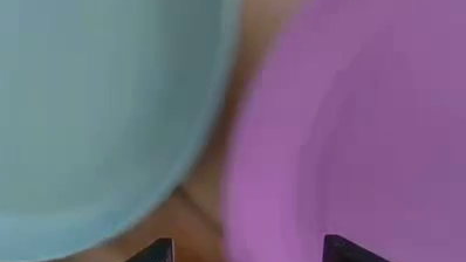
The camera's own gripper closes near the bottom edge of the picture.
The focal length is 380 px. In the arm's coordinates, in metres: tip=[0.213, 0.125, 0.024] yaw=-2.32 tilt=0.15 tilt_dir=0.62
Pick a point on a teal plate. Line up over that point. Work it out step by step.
Teal plate: pixel (27, 87)
Where the gripper would land: (255, 208)
Error right in the picture ≈ -0.084 m
Error up in the picture ≈ 0.043 m
Picture right, in the arm's axes = (cos(yaw), sin(yaw)) = (cos(-2.32), sin(-2.32)) = (-0.681, -0.732)
Picture up, in the arm's axes = (-sin(yaw), cos(yaw)) = (0.732, -0.681)
Move = error right · picture right + error up · picture up = -0.084 · (-0.681, -0.732) + 0.043 · (0.732, -0.681) = (0.089, 0.032) m
Target = tip + move = (0.213, 0.125) + (0.089, 0.032) = (0.302, 0.157) m
Length of the move = √(0.089² + 0.032²) = 0.095 m
Lined up before moving (within 0.02 m)? 0.095 ≥ 0.02, so no
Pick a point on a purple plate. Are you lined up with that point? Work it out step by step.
Purple plate: pixel (408, 145)
Where the gripper would land: (255, 208)
Error right in the picture ≈ 0.052 m
Error up in the picture ≈ 0.025 m
Picture right, in the arm's axes = (cos(yaw), sin(yaw)) = (cos(-2.32), sin(-2.32)) = (-0.681, -0.732)
Picture up, in the arm's axes = (-sin(yaw), cos(yaw)) = (0.732, -0.681)
Move = error right · picture right + error up · picture up = 0.052 · (-0.681, -0.732) + 0.025 · (0.732, -0.681) = (-0.017, -0.055) m
Target = tip + move = (0.213, 0.125) + (-0.017, -0.055) = (0.196, 0.070) m
Length of the move = √((-0.017)² + (-0.055)²) = 0.058 m
Lined up (within 0.02 m)? 0.058 ≥ 0.02, so no
